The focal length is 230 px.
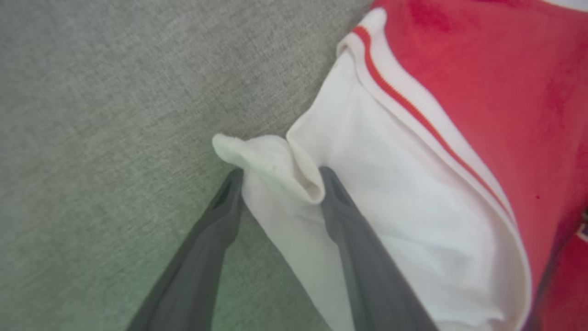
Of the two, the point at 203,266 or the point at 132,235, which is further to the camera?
the point at 132,235

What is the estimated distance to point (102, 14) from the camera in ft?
0.28

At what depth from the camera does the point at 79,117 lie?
0.09 m

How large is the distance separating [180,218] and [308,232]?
0.174ft

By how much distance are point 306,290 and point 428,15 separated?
13.2 centimetres

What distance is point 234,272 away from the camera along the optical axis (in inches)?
3.74

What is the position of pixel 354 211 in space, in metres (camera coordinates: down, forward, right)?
(0.018, 0.077, 0.021)

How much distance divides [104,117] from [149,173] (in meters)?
0.03

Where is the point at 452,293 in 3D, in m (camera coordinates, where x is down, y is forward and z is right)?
(0.063, 0.103, 0.075)

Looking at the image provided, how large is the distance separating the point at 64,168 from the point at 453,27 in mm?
174

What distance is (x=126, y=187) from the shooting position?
0.293 feet

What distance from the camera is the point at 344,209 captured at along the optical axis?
78 mm

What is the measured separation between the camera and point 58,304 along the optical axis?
0.292 feet

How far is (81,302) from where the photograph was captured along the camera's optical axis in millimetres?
90

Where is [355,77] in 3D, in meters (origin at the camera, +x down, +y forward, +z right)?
(-0.035, 0.094, 0.027)

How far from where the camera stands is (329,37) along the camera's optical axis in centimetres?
9.4

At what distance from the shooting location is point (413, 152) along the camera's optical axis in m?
0.10

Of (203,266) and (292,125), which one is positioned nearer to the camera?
(203,266)

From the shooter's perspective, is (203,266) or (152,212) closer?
(203,266)

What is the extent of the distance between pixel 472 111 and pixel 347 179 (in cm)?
6.5

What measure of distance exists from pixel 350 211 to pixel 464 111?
74 millimetres
